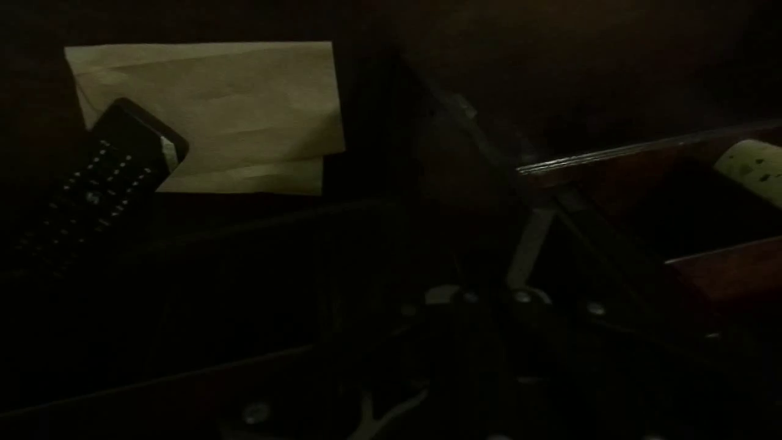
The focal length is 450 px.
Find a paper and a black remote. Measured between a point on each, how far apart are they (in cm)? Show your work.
Paper: pixel (242, 95), depth: about 31.4 cm
Black remote: pixel (137, 148), depth: about 30.3 cm
Gap in the image plane: about 7.8 cm
Depth gap = 31.4 - 30.3 = 1.1 cm
Straight-line distance = sqrt(gap in the image plane^2 + depth gap^2) = sqrt(7.8^2 + 1.1^2) = 7.9 cm
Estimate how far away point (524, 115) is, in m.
0.368
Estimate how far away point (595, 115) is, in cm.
38.2
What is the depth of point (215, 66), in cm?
30.0
